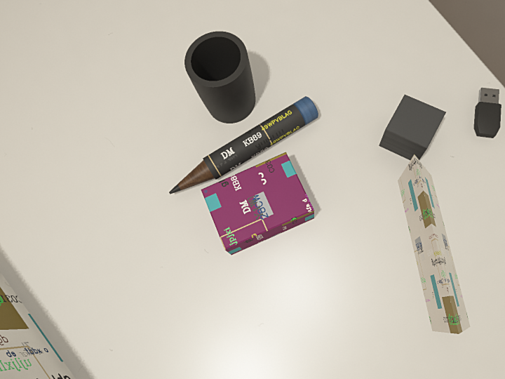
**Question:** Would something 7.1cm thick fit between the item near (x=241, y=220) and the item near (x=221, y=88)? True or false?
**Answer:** false

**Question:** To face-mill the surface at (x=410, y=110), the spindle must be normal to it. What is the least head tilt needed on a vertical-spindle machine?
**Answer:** 0 deg

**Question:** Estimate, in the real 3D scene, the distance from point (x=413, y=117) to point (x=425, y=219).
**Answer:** 7.1cm

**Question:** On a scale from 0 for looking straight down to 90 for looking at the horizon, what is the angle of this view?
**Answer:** 18 deg

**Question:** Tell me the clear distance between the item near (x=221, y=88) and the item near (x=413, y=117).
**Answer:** 9.5cm

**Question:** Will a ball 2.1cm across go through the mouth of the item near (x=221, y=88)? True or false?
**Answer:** true

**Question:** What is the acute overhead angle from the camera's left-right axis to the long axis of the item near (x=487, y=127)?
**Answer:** 79 deg

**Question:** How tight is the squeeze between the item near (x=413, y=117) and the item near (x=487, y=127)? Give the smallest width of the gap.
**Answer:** 2.6cm

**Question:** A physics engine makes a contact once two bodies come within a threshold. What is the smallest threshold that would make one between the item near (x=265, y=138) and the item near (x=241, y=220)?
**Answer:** 0.9cm

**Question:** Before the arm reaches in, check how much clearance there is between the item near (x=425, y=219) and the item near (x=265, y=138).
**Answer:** 7.1cm

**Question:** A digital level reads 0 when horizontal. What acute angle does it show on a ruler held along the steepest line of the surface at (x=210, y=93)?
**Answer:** 90 deg

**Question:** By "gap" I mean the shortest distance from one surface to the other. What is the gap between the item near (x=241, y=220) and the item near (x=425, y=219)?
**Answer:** 6.1cm

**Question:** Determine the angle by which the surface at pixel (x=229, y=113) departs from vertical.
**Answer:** 3 deg

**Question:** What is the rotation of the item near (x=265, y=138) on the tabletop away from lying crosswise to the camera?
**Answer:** 31 deg

